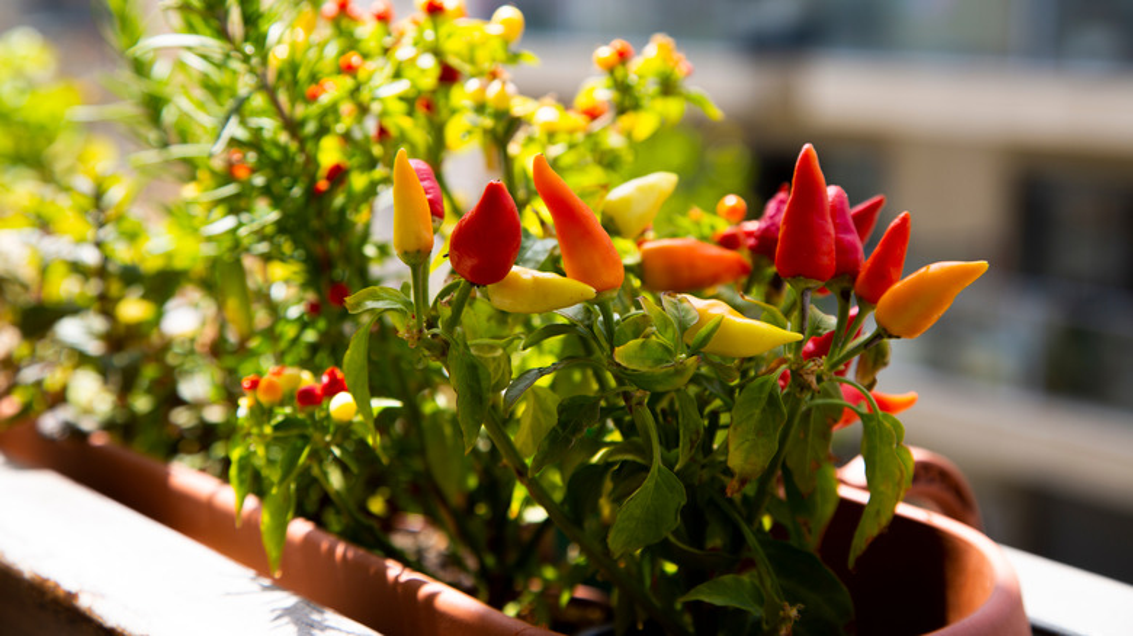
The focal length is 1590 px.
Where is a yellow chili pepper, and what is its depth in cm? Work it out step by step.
Position in the image: (735, 330)
Endpoints: (681, 296), (796, 341)
Size in the image = sqrt((796 - 681)^2 + (341 - 296)^2) = 123 px
Real size ≈ 3.4 cm
Depth = focal length * real size / size in the image = 1590 * 3.4 / 123 = 44.0 cm
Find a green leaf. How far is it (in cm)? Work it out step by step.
Position in the image: (880, 477)
Endpoints: (851, 567), (891, 416)
Size in the image = sqrt((891 - 851)^2 + (567 - 416)^2) = 156 px
Real size ≈ 4.4 cm
Depth = focal length * real size / size in the image = 1590 * 4.4 / 156 = 44.8 cm
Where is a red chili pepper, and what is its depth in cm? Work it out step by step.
Position in the image: (578, 233)
Endpoints: (535, 156), (610, 288)
Size in the image = sqrt((610 - 535)^2 + (288 - 156)^2) = 152 px
Real size ≈ 4.2 cm
Depth = focal length * real size / size in the image = 1590 * 4.2 / 152 = 43.9 cm
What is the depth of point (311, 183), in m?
0.560
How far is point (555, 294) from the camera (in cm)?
43.1
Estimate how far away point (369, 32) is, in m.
0.607
